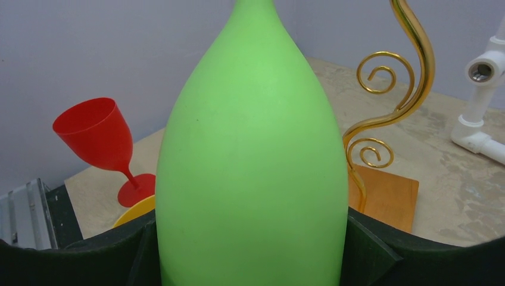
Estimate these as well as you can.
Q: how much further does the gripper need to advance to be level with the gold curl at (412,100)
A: I'd say 8.0 centimetres.
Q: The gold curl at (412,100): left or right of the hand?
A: right
